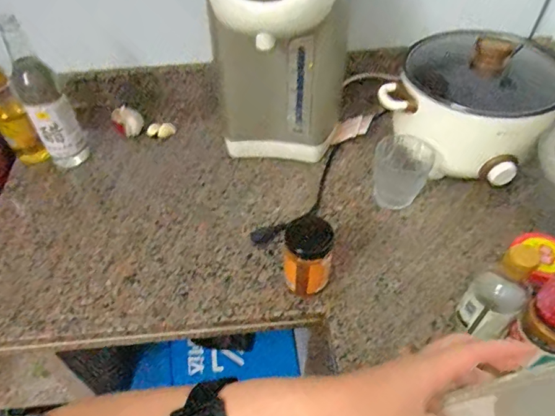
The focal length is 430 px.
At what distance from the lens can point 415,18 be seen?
894 mm

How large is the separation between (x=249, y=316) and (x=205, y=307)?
60mm

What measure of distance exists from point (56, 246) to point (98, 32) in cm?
56.3

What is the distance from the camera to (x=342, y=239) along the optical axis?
0.629 metres

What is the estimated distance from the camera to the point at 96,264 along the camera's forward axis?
1.960ft

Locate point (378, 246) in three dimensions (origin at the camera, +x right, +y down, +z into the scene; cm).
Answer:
(14.5, 5.9, 62.0)

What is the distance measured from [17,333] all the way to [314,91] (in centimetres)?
52.4

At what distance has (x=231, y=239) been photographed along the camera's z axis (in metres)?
0.631

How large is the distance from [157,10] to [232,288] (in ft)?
2.639

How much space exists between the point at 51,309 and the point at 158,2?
0.808 m

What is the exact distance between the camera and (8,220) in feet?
2.171

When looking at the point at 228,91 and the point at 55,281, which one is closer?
the point at 55,281

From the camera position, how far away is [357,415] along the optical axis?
0.250m

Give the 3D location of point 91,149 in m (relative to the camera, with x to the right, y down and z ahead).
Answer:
(-0.314, -0.095, 0.732)

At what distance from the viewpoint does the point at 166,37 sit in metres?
1.175

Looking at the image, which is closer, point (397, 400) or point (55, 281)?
point (397, 400)

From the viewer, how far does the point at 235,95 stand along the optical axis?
700 mm

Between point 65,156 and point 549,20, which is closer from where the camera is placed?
point 65,156

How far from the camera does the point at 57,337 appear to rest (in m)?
0.518

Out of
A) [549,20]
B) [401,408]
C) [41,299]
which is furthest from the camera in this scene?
[549,20]

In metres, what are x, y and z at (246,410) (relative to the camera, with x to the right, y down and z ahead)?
(-0.019, 0.130, 0.258)

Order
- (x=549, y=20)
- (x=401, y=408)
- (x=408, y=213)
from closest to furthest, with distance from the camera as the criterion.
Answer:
(x=401, y=408) < (x=408, y=213) < (x=549, y=20)

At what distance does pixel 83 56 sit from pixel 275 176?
0.560 meters
